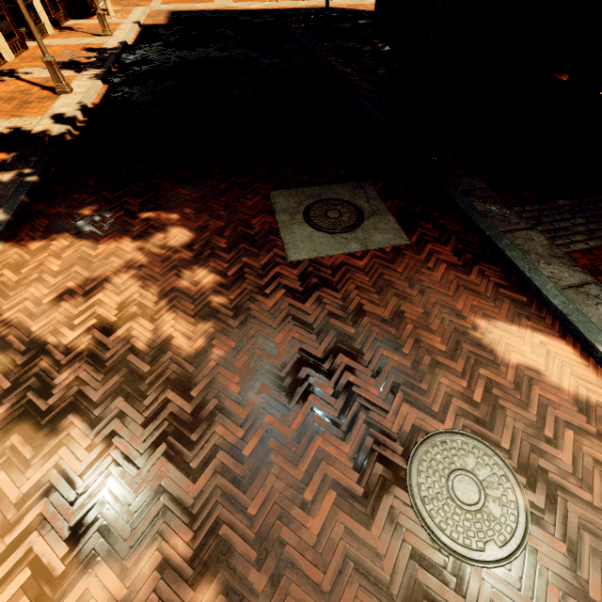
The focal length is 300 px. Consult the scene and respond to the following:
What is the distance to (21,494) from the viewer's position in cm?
271

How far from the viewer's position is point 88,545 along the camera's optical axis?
2484 mm

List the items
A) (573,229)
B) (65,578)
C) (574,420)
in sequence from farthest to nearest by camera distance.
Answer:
1. (573,229)
2. (574,420)
3. (65,578)

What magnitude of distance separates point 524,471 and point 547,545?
1.77ft

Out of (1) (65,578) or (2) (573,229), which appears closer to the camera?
(1) (65,578)

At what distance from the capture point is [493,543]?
8.17 feet

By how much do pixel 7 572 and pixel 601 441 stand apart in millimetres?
5407

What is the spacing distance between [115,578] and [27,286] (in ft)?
12.9

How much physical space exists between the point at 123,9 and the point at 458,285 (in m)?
27.6

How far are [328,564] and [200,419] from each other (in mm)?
1697

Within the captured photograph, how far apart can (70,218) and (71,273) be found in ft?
4.98

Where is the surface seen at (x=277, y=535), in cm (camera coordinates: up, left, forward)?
(-197, 19, 253)

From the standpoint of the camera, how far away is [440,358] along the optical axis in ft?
11.8

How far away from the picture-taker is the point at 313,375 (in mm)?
3443

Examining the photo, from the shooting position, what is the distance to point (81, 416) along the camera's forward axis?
3152mm

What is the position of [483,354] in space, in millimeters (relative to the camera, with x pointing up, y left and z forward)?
(-641, -2206, 3629)

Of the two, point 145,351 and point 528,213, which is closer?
point 145,351

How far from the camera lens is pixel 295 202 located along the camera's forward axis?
5.66 m

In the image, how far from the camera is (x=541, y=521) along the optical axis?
102 inches

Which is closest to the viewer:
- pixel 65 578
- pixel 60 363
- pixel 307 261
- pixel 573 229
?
pixel 65 578

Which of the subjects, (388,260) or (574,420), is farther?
(388,260)

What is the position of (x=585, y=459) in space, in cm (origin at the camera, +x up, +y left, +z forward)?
(-153, -274, 290)

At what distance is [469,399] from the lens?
3.28 meters
